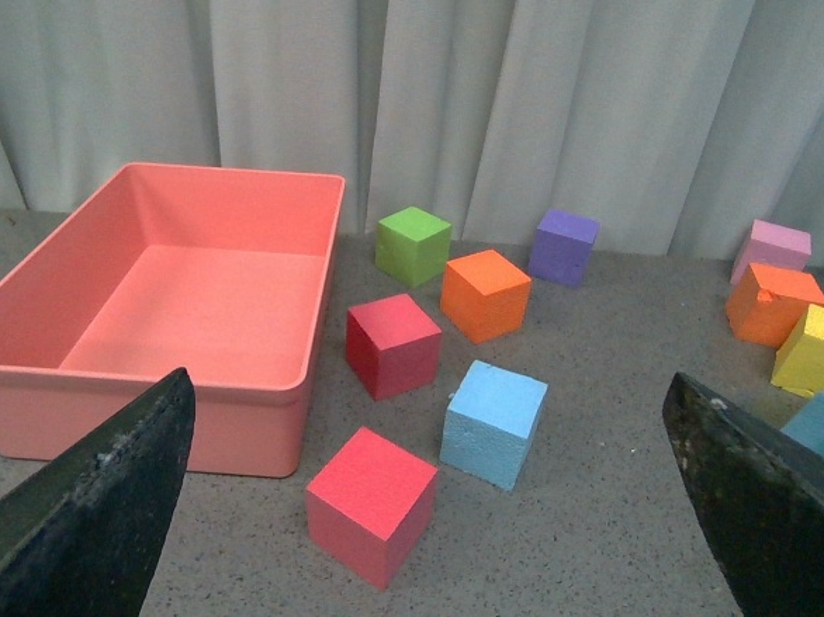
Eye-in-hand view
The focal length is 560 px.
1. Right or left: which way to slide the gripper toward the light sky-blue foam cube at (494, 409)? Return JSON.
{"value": "right"}
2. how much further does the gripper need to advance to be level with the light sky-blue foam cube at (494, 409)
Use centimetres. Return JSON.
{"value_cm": 22.1}
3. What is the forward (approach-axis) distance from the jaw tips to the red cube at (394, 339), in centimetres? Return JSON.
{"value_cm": 29.6}
